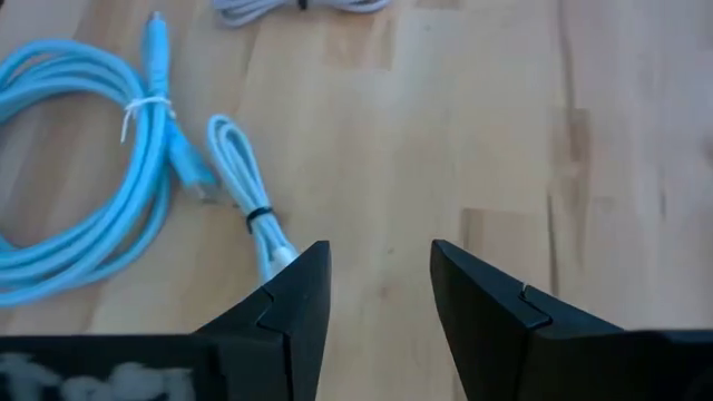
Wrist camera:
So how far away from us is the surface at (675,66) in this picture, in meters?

0.204

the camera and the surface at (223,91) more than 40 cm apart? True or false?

false

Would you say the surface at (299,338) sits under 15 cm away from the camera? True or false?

true

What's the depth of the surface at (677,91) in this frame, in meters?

0.199

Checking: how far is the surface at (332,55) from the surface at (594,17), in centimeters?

16.0

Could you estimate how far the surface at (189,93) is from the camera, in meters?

0.218

